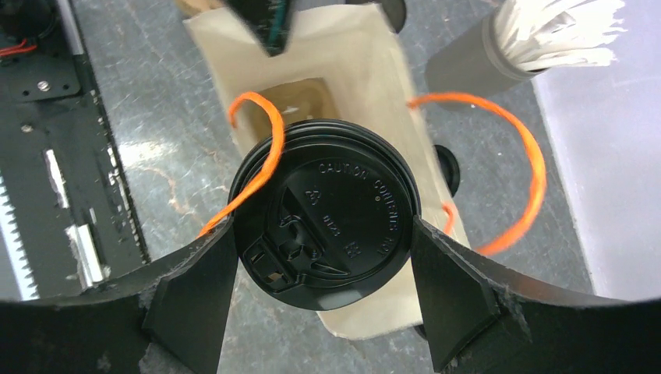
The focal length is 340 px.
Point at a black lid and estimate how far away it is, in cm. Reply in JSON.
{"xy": [324, 222], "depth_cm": 14.3}
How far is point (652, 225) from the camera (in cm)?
54.8
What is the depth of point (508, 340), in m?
0.067
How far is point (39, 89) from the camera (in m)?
0.395
